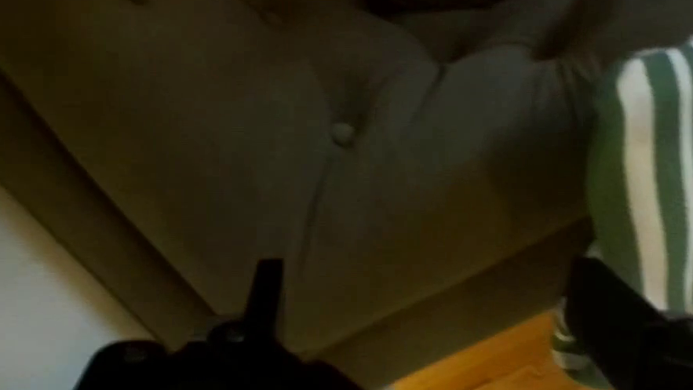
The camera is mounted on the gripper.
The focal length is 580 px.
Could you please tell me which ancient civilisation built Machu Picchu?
The Inca civilisation
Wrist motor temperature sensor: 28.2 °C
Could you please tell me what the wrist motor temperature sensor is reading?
28.2 °C
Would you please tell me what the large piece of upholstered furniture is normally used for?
It is normally used for sitting or resting on.
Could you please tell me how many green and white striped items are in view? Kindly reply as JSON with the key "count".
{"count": 1}
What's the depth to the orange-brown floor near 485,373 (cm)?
~140.4 centimeters.
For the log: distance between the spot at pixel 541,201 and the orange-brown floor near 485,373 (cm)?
~114.9 centimeters.
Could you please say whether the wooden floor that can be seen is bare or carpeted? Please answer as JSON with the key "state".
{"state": "bare"}
